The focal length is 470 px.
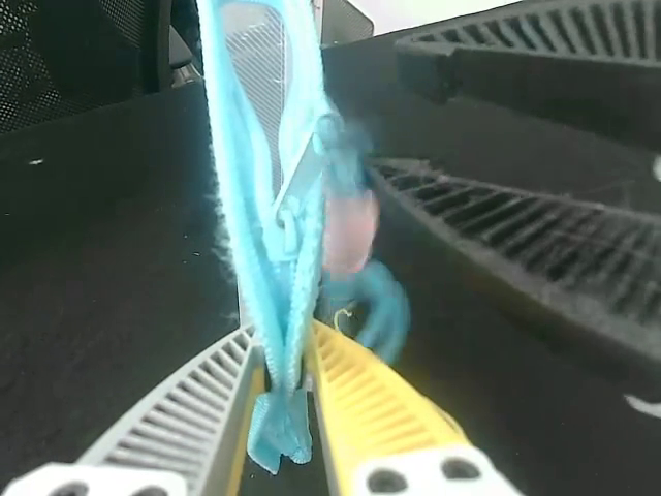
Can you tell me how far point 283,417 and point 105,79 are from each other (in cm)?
48.0

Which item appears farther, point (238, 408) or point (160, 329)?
point (160, 329)

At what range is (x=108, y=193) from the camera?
41.9 centimetres

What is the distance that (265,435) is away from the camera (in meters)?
0.131

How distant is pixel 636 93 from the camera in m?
0.097

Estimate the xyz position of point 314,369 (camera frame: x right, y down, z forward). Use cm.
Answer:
(-0.4, 3.2, 12.1)

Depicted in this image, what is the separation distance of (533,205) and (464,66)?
51mm

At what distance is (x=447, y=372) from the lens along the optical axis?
0.283 m

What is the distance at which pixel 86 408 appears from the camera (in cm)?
29.6

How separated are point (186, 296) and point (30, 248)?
0.157m

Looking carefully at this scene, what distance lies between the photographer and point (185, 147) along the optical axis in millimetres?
446

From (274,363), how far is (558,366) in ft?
0.715

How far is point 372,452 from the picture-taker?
87 millimetres

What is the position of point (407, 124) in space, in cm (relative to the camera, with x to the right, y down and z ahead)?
(7.1, -11.1, 42.8)

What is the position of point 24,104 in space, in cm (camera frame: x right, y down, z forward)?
(-30.7, -14.1, 46.8)

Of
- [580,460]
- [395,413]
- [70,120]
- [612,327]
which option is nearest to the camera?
[612,327]

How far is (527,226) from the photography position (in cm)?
9.0

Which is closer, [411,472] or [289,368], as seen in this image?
[411,472]

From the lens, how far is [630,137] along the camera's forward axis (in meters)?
0.100

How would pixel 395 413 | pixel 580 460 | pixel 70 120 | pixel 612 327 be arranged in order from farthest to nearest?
pixel 70 120 → pixel 580 460 → pixel 395 413 → pixel 612 327

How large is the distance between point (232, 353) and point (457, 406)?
18.9 cm

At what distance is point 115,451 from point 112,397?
9.60 inches

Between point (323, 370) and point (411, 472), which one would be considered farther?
point (323, 370)
